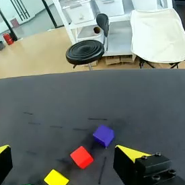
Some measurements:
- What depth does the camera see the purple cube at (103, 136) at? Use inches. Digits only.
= 10.3
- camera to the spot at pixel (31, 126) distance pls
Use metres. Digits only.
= 0.365
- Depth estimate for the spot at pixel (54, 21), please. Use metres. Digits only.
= 3.313
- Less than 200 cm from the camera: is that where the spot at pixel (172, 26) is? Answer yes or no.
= yes
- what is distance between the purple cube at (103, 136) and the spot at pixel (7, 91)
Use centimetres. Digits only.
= 47.5
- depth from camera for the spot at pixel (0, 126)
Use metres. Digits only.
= 0.390
